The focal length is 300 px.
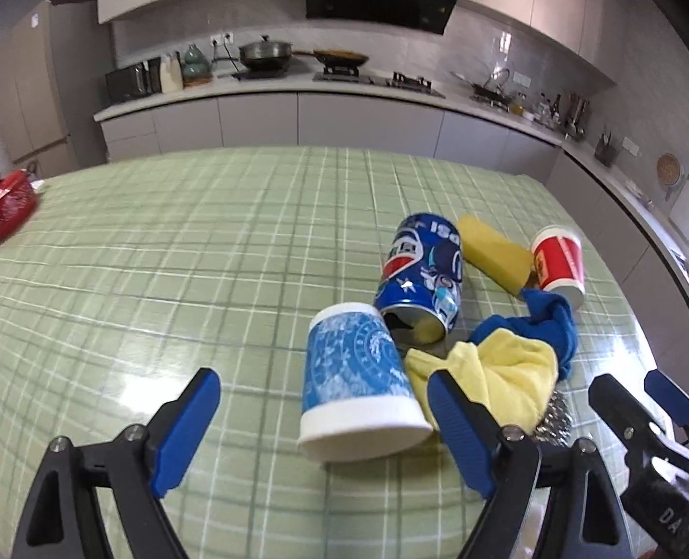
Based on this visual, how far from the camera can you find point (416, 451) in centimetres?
17.0

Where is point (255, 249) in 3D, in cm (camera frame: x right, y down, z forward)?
(-8.9, -3.1, 28.5)

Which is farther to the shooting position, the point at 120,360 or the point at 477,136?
the point at 477,136

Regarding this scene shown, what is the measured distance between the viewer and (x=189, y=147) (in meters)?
1.444

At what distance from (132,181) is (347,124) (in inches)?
49.96

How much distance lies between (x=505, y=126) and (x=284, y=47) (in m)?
1.346

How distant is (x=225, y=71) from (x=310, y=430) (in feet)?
7.165

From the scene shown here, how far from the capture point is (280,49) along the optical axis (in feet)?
4.226

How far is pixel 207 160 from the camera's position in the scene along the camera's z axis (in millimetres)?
427

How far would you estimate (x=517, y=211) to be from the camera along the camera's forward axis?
0.408 metres

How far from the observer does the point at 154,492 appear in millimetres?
45

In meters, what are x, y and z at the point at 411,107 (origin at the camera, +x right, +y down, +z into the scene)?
(0.367, -0.903, 1.332)

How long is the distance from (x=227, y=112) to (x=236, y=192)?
1336mm

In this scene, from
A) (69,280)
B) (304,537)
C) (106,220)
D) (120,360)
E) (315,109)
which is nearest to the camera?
(304,537)

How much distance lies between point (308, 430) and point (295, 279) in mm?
155

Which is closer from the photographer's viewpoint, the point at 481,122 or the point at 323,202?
the point at 323,202

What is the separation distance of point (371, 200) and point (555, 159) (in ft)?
6.090

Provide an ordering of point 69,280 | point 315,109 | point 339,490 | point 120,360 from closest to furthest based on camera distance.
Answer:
point 339,490 < point 120,360 < point 69,280 < point 315,109

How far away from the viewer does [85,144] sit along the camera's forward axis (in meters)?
1.191

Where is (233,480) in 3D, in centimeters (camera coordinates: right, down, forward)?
(-6.7, 12.5, 14.3)

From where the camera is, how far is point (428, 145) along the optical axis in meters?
1.492

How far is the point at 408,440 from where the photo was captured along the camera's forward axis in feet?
0.456
